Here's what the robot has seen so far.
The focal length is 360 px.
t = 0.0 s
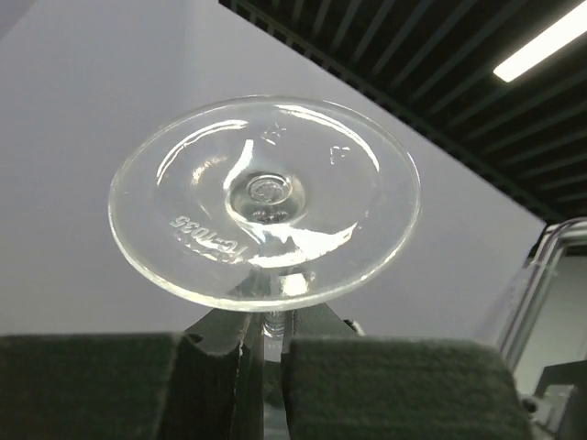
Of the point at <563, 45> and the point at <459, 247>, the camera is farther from the point at <563, 45>.
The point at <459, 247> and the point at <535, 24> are five feet apart.
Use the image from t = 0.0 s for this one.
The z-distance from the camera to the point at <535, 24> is five feet.
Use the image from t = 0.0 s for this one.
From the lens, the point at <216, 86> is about two feet away.
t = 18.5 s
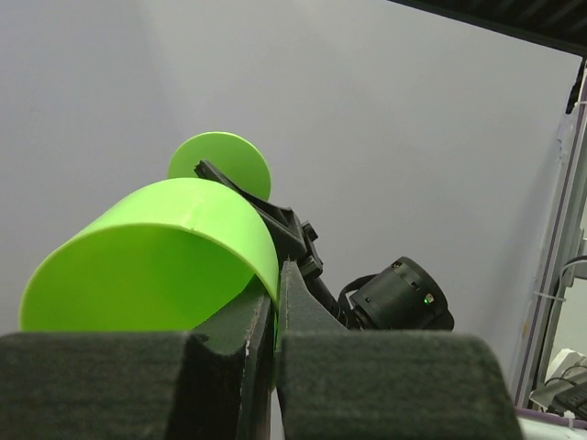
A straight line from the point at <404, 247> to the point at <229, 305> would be two feet long.
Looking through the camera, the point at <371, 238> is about two feet away.
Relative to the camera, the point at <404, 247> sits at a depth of two feet.
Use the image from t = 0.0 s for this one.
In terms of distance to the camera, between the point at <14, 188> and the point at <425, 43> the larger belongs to the point at <425, 43>.
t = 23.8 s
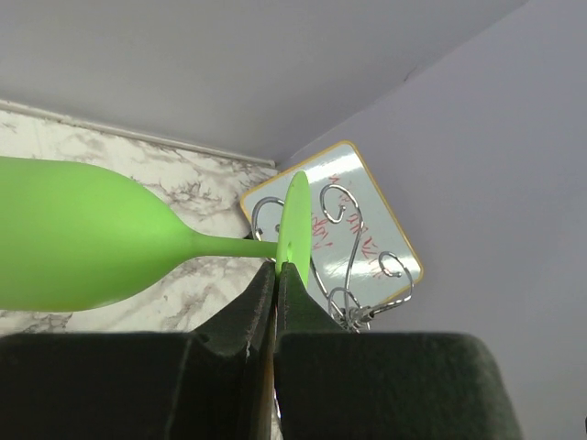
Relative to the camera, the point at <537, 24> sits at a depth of two feet.
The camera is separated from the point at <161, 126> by two feet.
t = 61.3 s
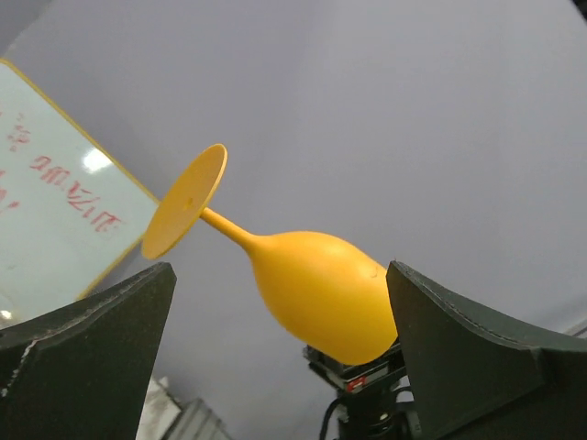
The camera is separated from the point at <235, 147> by two feet.
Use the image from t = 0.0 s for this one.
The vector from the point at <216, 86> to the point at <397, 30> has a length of six feet.
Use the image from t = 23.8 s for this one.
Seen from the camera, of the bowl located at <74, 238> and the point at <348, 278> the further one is the point at <348, 278>.
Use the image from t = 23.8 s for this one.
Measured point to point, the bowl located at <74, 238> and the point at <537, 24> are three feet apart.
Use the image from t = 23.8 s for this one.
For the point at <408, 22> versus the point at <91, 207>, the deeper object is the point at <408, 22>.
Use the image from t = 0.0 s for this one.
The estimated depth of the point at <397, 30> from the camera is seven feet.
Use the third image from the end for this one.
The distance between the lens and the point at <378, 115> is two feet.
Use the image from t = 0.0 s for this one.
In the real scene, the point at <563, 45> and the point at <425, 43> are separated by two feet, point to point.
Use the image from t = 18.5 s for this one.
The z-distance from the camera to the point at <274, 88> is two feet.
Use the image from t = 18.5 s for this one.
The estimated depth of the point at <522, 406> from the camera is two feet.
